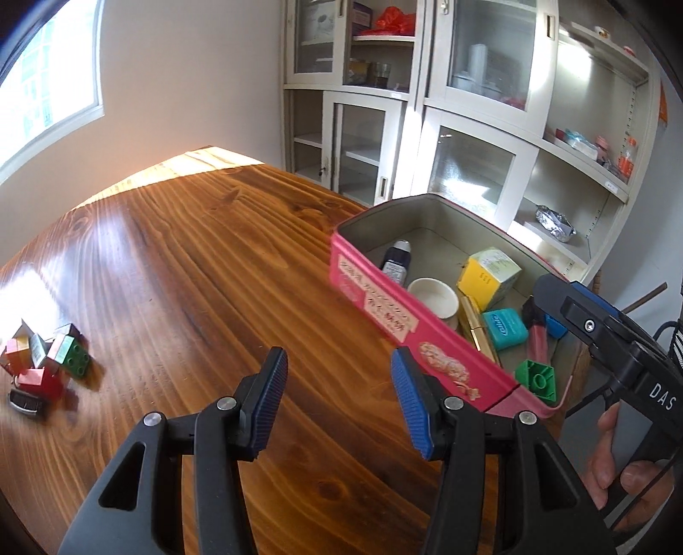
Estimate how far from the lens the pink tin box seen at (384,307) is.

The pink tin box seen at (384,307) sits about 0.210 m away.

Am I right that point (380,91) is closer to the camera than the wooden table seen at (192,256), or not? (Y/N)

N

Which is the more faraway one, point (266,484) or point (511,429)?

Point (266,484) lies farther out.

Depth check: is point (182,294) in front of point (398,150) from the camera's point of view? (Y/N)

Y

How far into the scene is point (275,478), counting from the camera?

Point (275,478) sits about 0.137 m away.

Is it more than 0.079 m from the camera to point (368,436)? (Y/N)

Y

